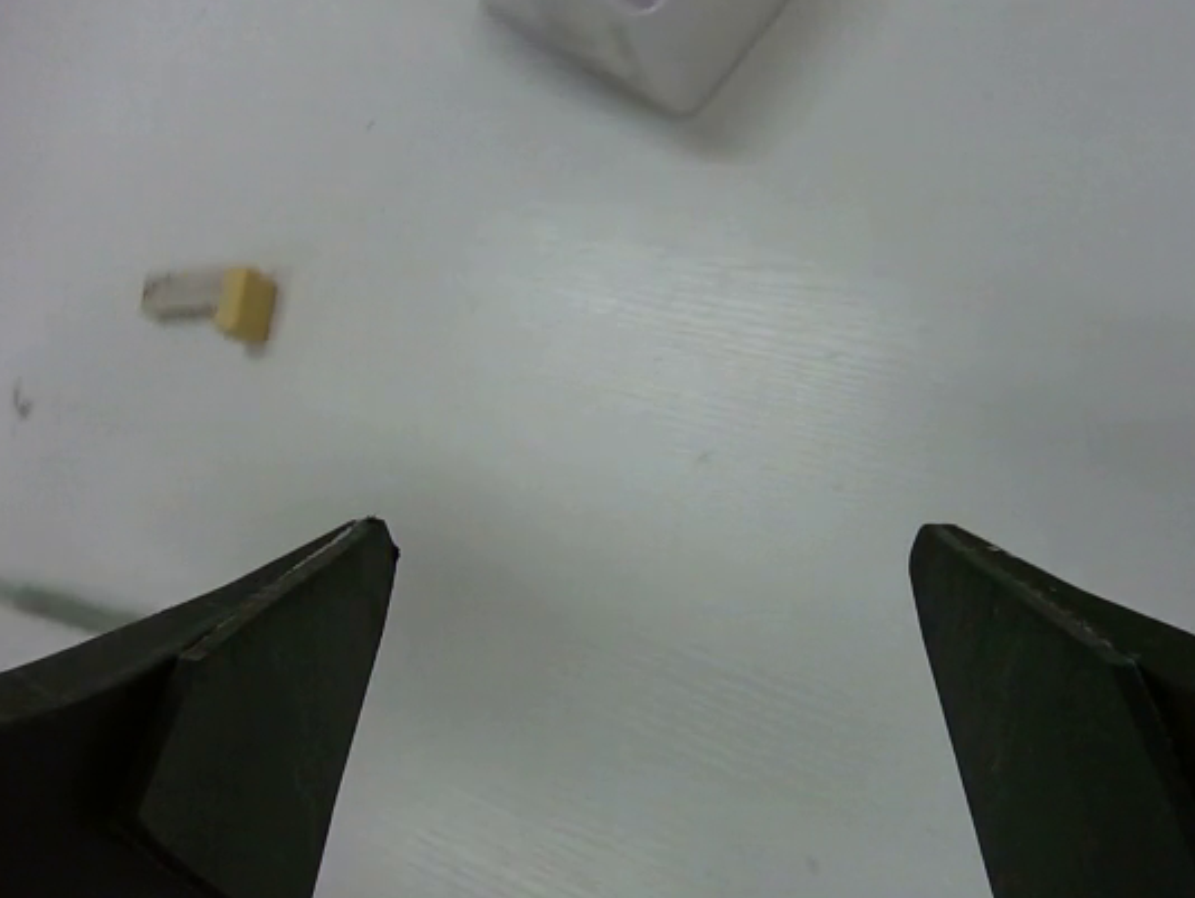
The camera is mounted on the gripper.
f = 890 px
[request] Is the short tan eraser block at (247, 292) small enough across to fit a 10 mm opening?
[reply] no
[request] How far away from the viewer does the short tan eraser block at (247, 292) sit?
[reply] Around 40.7 cm.
